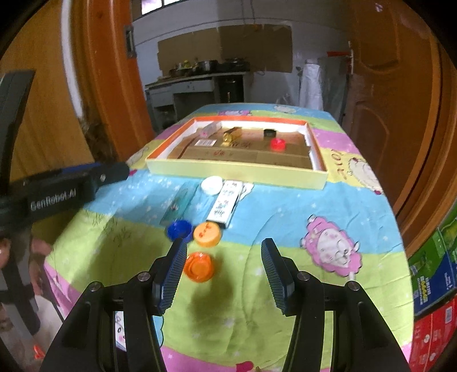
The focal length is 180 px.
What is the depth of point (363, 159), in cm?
30.3
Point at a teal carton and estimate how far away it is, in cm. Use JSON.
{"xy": [178, 205], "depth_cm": 24.0}
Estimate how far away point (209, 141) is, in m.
0.371
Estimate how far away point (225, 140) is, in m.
0.361
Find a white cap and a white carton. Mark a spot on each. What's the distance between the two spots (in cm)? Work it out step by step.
White cap: at (212, 185), depth ≈ 25.1 cm
White carton: at (225, 205), depth ≈ 22.0 cm
Gap in the image plane ≈ 3.2 cm
Depth gap = 25.1 - 22.0 = 3.1 cm
Distance = √(gap in the image plane² + depth gap²) = √(3.2² + 3.1²) = 4.5 cm
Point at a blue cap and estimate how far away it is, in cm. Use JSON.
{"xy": [178, 229], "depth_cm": 19.8}
